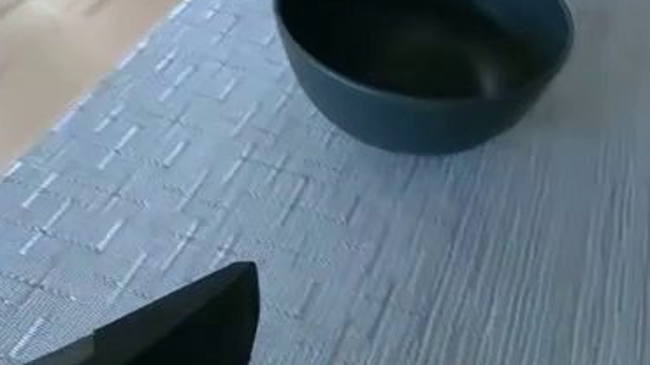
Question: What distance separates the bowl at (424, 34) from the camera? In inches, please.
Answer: 13.9 in

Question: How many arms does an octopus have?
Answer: Eight.

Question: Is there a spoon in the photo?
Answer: No, there isn't one.

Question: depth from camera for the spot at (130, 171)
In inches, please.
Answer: 12.4 in

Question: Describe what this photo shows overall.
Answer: A dark round bowl sits on a grey-blue woven mat or cloth with a pattern of short lines and stripes. A light tan surface shows at the upper left corner. A black part, probably of the gripper, pokes in from the bottom left.

